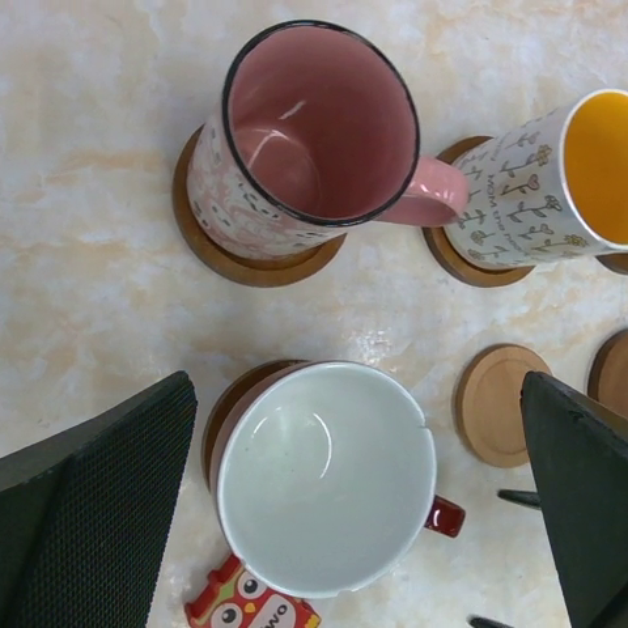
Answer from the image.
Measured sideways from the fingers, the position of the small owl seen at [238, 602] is 7 centimeters left.
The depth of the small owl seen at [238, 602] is 32 centimeters.
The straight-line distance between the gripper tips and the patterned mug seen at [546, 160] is 20 centimeters.
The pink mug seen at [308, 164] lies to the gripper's left.
